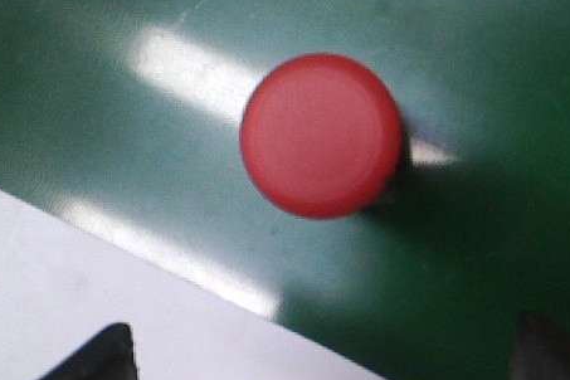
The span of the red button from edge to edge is thirty-one millimetres.
